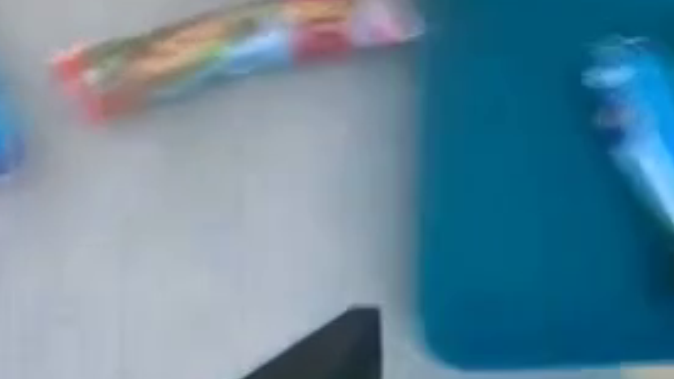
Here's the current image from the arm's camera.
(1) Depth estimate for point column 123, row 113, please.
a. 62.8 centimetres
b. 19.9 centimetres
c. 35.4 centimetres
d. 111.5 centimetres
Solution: c
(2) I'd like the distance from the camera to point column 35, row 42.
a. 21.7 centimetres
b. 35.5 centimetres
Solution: b
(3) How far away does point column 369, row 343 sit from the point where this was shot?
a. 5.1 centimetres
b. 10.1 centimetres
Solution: b
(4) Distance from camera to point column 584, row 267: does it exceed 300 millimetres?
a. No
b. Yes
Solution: b
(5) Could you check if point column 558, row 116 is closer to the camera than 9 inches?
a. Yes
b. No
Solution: b
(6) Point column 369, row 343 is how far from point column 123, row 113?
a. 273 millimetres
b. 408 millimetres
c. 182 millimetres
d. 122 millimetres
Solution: a
